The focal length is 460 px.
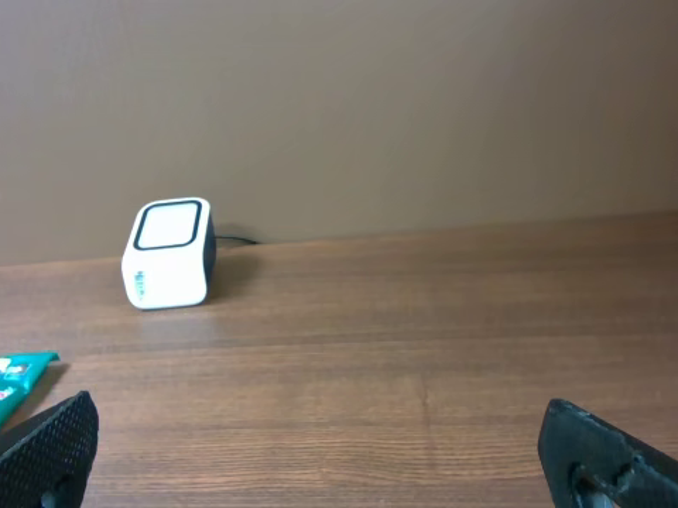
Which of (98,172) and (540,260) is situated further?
(98,172)

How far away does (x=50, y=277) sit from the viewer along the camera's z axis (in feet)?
1.95

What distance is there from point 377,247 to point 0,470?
54.7 cm

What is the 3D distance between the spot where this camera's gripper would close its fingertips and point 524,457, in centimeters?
26.0

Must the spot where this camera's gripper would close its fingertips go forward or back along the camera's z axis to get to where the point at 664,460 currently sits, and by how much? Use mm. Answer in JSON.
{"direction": "back", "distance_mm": 25}

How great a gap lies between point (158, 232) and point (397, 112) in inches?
12.55

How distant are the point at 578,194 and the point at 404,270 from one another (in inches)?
10.68

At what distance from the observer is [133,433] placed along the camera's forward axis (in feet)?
1.11

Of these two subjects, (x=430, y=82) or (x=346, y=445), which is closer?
(x=346, y=445)

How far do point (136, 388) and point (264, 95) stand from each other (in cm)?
36.1

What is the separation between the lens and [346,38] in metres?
0.53

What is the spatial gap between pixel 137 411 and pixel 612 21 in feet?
2.08

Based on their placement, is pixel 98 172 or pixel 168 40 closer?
pixel 168 40

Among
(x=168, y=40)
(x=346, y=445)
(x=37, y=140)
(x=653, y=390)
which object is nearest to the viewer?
(x=346, y=445)

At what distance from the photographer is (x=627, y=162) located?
60.2cm

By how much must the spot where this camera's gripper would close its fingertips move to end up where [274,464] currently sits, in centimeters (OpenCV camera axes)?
(-3.9, 10.8, 21.3)

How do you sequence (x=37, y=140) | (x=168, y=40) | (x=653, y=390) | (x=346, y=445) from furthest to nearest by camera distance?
1. (x=37, y=140)
2. (x=168, y=40)
3. (x=653, y=390)
4. (x=346, y=445)

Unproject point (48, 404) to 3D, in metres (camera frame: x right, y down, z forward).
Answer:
(-0.245, 0.127, 0.374)

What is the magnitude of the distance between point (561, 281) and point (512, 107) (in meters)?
0.22

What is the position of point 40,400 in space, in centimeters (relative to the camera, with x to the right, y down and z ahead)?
(-25.7, 12.6, 38.0)

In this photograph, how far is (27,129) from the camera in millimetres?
562

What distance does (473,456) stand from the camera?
0.999ft

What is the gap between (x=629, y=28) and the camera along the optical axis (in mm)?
532

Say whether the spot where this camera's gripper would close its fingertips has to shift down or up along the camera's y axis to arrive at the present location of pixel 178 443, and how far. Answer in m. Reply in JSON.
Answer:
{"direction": "down", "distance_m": 0.104}

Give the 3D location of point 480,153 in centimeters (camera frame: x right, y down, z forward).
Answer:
(18.1, -12.9, 59.2)

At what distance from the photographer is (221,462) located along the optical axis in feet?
1.02

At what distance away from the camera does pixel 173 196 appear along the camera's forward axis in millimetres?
609
